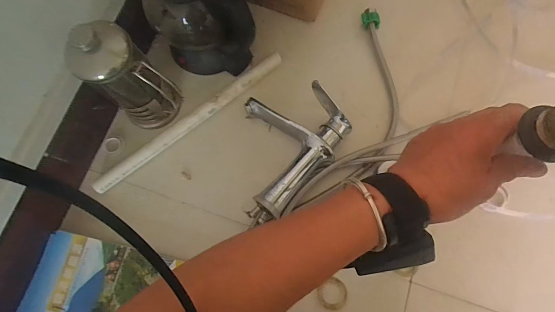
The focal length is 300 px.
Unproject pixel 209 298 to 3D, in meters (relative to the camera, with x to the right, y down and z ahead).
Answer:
(-0.042, 0.087, 0.185)

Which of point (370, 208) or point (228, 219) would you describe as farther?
point (228, 219)

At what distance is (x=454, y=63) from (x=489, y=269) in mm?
368

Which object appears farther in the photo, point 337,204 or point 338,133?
point 338,133

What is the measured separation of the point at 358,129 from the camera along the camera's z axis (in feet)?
1.829

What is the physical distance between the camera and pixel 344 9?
62.4 centimetres

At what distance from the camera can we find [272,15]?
603mm

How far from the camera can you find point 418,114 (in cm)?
55.4

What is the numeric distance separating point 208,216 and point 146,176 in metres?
0.131

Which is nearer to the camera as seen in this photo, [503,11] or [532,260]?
[532,260]

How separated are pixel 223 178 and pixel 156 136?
0.151 metres

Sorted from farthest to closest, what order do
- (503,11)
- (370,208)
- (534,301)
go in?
(503,11)
(534,301)
(370,208)

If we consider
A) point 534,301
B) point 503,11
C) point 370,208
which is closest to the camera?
point 370,208

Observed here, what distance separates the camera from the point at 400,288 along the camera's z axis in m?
0.487

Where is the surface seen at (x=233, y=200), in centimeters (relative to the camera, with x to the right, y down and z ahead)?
(-7.7, 7.9, 53.3)

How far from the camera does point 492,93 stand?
0.555 metres

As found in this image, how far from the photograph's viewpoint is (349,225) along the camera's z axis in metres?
0.221

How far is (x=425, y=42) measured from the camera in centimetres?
58.7

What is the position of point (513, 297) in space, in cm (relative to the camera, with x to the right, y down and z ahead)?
(37.3, 22.4, 47.9)

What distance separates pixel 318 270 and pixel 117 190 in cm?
44.3

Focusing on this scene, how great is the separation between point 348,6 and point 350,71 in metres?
0.154

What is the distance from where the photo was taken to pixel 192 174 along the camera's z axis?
542 mm
